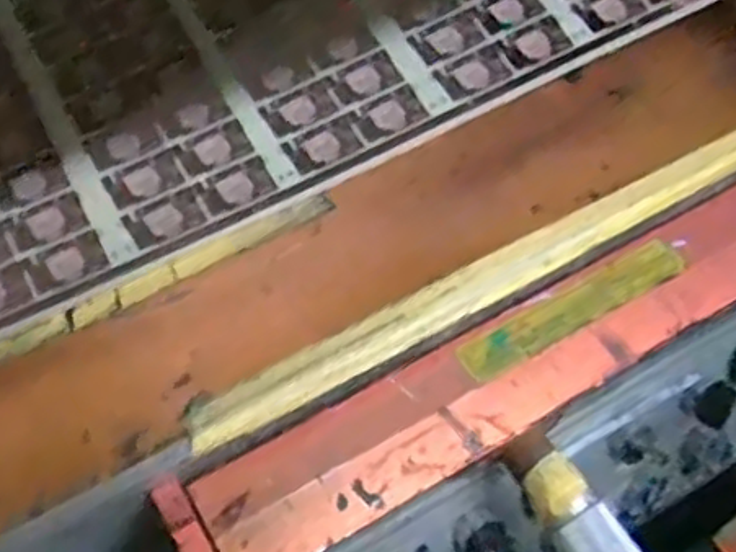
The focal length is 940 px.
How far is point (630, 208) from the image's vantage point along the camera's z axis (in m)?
0.465

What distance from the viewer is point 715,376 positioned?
0.622 metres

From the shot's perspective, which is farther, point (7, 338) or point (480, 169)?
point (480, 169)

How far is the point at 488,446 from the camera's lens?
1.370ft

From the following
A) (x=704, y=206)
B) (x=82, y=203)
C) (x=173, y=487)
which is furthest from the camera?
(x=704, y=206)

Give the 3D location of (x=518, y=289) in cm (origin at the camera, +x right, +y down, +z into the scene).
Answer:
(6.8, 0.6, 43.8)

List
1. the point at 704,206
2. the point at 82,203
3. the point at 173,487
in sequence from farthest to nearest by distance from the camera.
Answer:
the point at 704,206 → the point at 82,203 → the point at 173,487

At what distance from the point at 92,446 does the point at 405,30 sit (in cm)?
25.7

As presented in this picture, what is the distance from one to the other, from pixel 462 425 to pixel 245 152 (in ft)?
0.530

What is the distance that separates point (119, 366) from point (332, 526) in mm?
112

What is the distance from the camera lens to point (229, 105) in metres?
0.459

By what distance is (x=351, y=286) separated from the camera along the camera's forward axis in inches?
16.92

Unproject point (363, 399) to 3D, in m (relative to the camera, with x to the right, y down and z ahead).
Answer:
(-0.003, 0.054, 0.418)

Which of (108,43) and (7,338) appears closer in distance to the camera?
(7,338)

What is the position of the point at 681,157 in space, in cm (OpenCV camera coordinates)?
(16.1, -6.1, 49.6)

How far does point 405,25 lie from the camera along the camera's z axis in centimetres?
48.4

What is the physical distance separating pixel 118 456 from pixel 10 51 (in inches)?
8.67

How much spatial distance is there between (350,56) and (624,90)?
5.73 inches

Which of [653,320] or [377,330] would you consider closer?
[377,330]

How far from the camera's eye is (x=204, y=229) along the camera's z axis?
1.407ft

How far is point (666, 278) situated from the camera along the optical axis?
46.5 cm

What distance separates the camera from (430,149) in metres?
0.456

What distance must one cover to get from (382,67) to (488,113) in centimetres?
5.7
